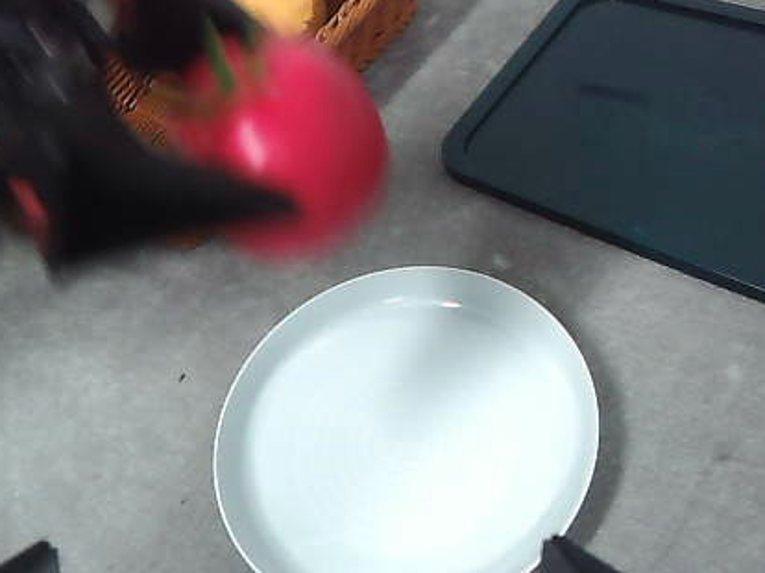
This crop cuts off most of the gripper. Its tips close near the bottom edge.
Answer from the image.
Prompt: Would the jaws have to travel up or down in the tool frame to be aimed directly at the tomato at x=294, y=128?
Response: up

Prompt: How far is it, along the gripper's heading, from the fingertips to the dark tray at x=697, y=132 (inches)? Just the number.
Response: 13.5

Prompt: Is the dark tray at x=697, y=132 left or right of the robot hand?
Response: right

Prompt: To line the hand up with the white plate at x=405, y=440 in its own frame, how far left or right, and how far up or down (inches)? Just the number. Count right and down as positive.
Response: +2.0, +4.3

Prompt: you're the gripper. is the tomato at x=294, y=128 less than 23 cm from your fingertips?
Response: yes

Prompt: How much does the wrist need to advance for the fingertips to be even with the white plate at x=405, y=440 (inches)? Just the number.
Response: 10.2

